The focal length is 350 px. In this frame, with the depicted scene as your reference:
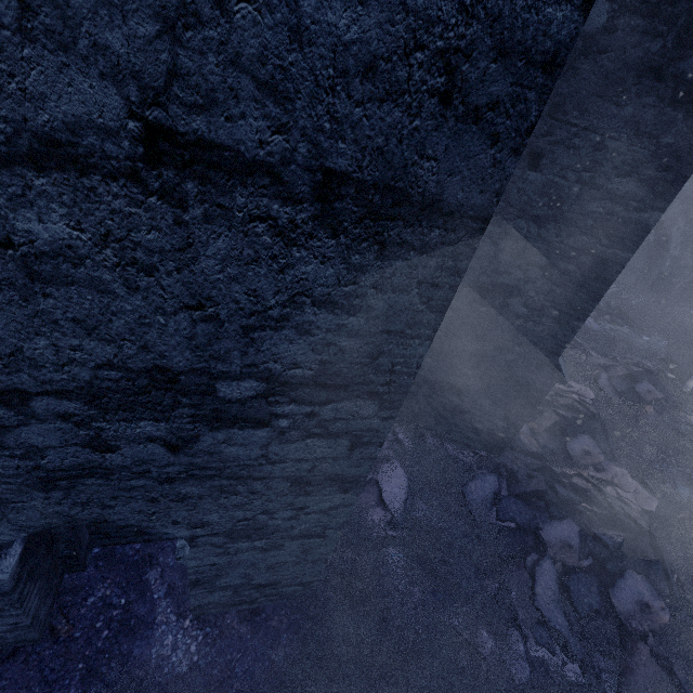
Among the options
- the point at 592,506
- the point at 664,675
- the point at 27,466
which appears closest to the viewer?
the point at 27,466

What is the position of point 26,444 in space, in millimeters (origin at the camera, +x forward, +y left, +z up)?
(1604, 1481, -453)

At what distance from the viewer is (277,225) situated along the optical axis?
4.03ft

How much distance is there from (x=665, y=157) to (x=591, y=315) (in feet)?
38.9

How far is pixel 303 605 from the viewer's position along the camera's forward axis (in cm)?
372

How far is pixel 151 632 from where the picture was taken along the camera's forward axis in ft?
10.6

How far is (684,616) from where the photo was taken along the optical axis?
4.45 m

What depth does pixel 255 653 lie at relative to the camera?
3316mm

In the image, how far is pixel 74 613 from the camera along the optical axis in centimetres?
321

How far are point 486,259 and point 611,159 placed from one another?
4.82 feet

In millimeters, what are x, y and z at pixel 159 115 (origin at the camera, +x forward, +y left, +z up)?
(969, 522, 647)

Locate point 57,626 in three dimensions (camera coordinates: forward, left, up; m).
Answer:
(3.12, 2.60, -2.52)

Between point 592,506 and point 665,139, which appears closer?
point 665,139

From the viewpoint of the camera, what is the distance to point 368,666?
3.30 m

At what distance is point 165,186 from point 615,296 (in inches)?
760

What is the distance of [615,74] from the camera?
317 cm

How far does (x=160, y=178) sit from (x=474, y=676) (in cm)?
473

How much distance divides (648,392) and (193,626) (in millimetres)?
10518

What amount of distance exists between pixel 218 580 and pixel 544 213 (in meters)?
4.93

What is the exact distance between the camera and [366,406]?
6.42 ft

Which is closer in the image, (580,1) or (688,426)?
(580,1)

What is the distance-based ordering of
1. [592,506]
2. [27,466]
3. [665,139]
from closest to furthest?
[27,466] → [665,139] → [592,506]

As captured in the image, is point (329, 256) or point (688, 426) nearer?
point (329, 256)
